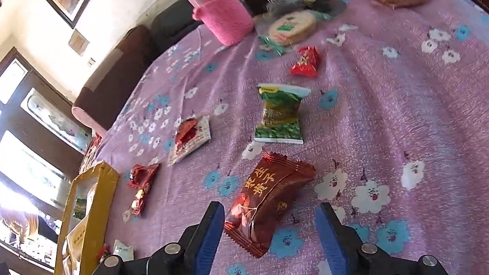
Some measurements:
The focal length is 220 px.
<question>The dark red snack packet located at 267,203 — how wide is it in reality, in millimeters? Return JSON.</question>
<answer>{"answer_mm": 36}</answer>
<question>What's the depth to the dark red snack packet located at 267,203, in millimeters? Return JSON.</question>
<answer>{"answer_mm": 141}</answer>
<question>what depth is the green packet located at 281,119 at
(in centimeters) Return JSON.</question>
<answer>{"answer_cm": 19}</answer>
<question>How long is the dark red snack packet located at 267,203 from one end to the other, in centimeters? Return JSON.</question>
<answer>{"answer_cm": 7}</answer>
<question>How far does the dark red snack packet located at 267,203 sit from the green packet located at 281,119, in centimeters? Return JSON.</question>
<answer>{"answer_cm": 8}</answer>
